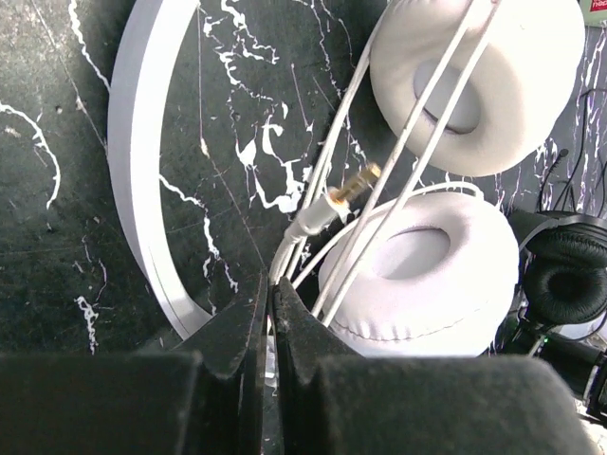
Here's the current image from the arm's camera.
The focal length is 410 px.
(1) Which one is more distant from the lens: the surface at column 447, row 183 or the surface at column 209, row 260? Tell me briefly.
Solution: The surface at column 447, row 183, by depth.
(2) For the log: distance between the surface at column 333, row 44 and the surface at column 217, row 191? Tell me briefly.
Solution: Close to 8.2 cm.
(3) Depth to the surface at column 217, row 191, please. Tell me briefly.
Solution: 15.2 cm, roughly.
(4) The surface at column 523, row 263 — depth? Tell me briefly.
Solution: Depth: 40.9 cm.
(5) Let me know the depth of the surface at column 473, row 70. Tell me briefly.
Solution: It's roughly 14.5 cm from the lens.
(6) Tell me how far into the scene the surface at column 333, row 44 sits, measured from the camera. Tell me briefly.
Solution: I'd estimate 17.5 cm.
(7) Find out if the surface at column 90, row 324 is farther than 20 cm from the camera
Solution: no
